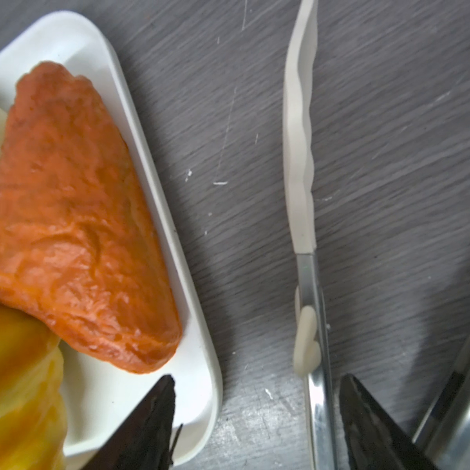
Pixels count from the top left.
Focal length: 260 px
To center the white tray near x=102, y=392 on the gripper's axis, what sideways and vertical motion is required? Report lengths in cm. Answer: Left: 8.7cm; down: 5.3cm
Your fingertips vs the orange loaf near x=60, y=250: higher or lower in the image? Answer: Lower
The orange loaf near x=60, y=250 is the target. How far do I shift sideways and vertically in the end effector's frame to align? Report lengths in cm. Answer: Left: 7.3cm; up: 3.9cm
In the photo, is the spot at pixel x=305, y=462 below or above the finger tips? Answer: Below
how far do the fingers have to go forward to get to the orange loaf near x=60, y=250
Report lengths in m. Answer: 0.026m
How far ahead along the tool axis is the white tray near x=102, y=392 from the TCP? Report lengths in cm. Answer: 3.5cm
